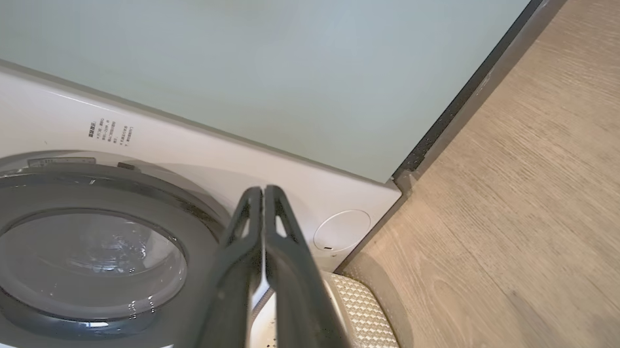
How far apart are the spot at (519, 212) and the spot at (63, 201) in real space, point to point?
59.3 centimetres
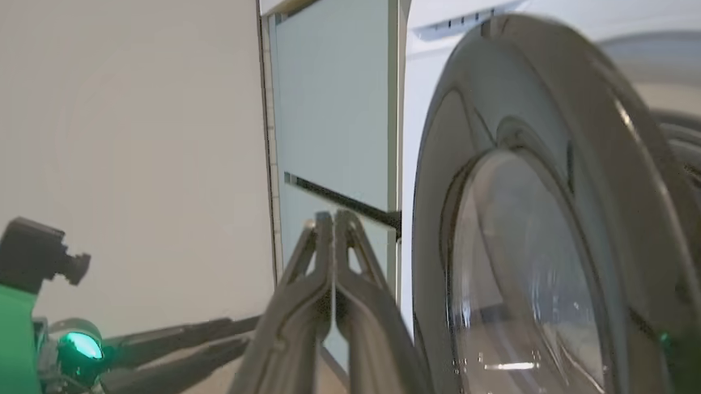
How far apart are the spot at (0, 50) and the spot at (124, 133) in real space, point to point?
29.9 centimetres
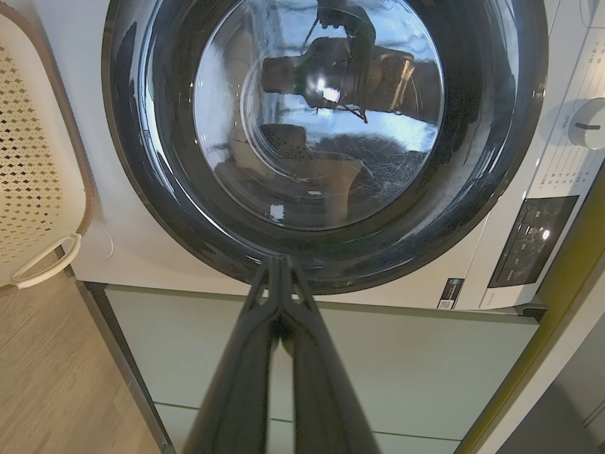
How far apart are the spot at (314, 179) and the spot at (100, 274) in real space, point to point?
44.3 centimetres
